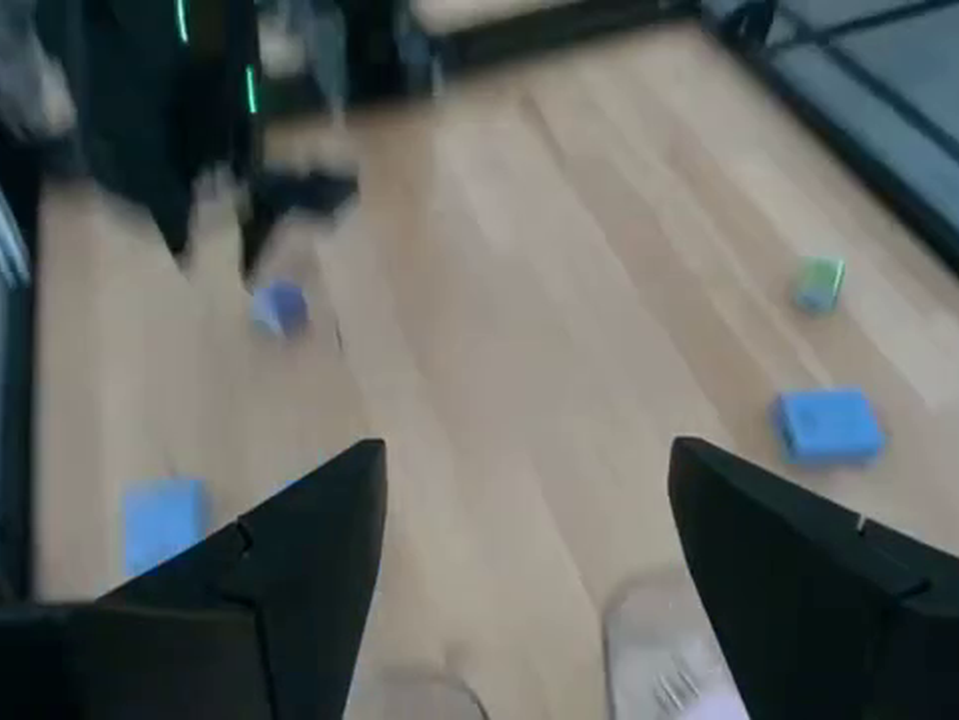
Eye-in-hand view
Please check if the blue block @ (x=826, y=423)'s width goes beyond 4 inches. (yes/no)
No.
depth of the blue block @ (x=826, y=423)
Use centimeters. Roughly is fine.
43 centimeters.
